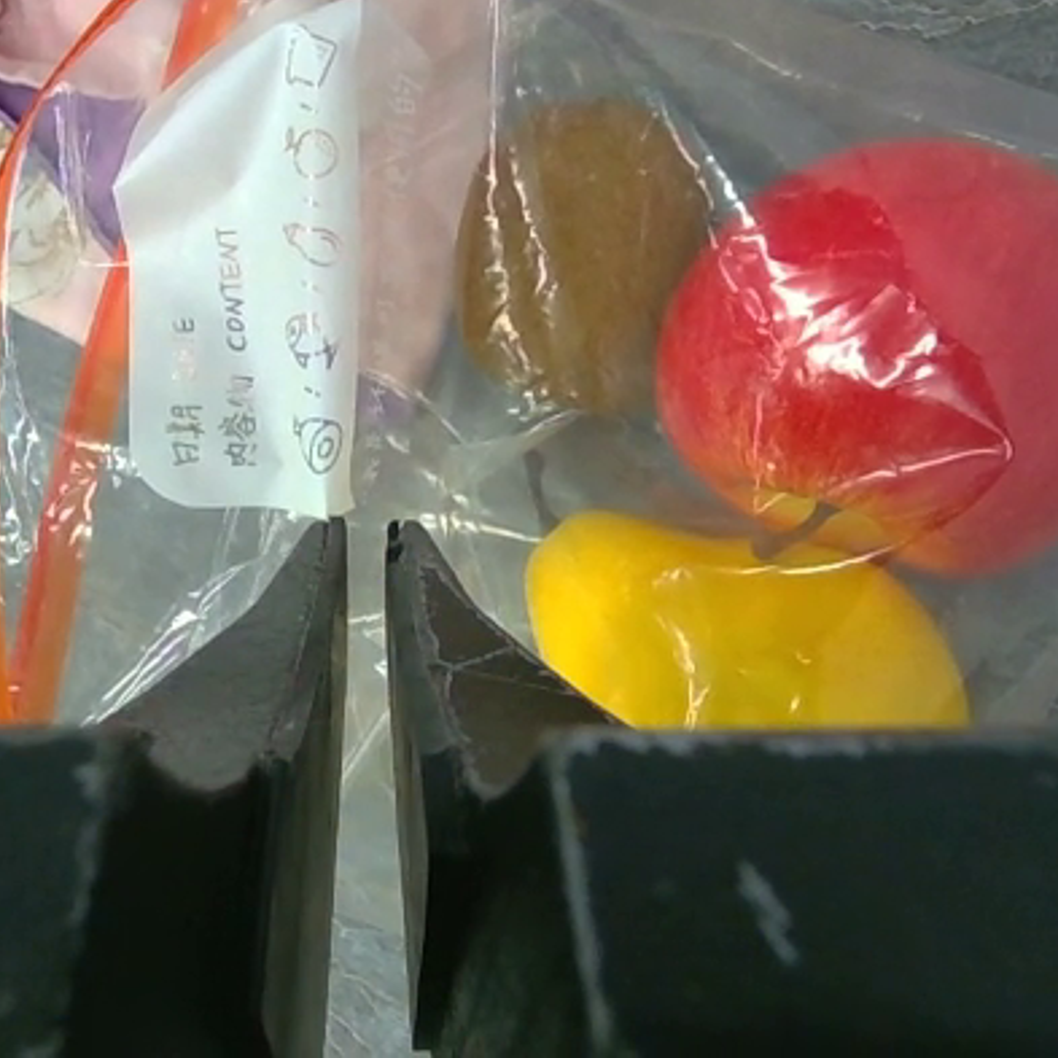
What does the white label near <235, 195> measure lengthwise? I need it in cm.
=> 8.9 centimeters
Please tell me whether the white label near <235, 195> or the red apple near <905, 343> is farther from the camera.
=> the white label
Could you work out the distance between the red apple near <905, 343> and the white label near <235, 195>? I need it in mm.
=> 119 millimeters
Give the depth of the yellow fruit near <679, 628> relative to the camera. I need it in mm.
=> 179 millimeters
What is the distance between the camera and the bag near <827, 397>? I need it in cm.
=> 16.1 centimeters
